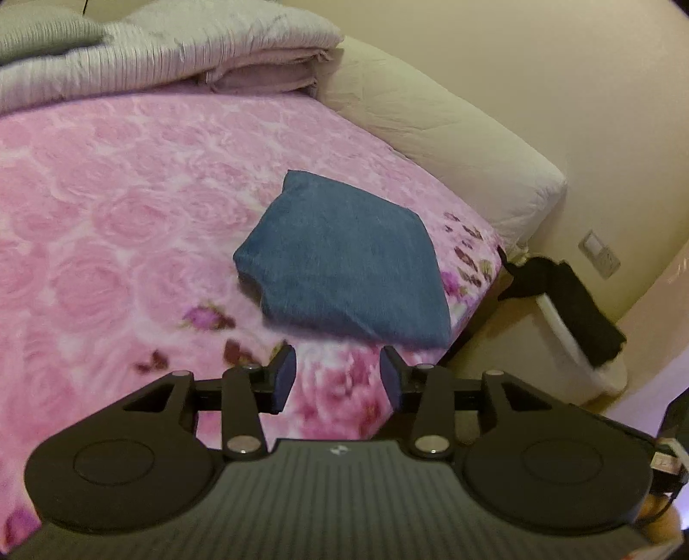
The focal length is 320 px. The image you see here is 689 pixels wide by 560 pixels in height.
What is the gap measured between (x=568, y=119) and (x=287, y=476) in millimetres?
1144

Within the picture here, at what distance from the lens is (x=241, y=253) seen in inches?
12.58

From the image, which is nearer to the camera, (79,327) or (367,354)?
(79,327)

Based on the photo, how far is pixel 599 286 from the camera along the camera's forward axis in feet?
2.811

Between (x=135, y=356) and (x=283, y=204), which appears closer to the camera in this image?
(x=135, y=356)

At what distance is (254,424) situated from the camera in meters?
0.069

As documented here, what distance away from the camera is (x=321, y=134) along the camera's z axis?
801 millimetres

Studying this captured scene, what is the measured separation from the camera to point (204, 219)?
0.394 m

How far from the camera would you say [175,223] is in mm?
367

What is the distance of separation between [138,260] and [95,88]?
543mm

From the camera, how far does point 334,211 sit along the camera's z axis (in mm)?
407

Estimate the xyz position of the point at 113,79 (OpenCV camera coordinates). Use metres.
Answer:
(-0.511, -0.451, 0.483)

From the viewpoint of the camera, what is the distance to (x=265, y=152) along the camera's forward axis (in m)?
0.603

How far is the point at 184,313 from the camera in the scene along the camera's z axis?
0.930ft

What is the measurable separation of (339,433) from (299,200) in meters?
0.270

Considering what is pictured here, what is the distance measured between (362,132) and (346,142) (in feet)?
0.513

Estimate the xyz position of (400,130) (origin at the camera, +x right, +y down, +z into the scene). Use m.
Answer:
(0.181, -0.460, 0.912)

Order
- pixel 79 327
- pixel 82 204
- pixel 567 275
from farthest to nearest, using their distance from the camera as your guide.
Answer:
pixel 567 275 → pixel 82 204 → pixel 79 327

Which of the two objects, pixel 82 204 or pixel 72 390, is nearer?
pixel 72 390

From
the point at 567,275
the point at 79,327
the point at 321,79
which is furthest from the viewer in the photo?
the point at 321,79

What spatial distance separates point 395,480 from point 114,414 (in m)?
0.067

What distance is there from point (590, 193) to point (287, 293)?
1018mm

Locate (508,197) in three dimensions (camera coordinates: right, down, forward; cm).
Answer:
(47.4, -23.7, 81.2)
